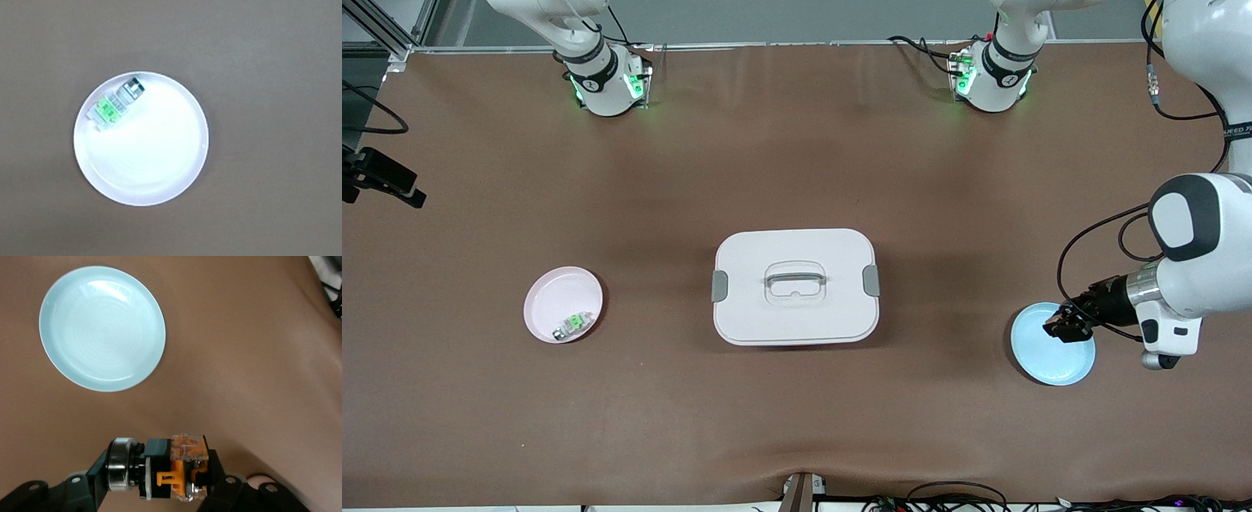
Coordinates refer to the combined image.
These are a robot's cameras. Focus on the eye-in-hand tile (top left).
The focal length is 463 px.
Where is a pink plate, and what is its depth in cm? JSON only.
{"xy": [150, 161], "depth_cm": 64.6}
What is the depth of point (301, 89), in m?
0.64
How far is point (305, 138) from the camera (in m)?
0.64
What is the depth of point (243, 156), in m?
0.65
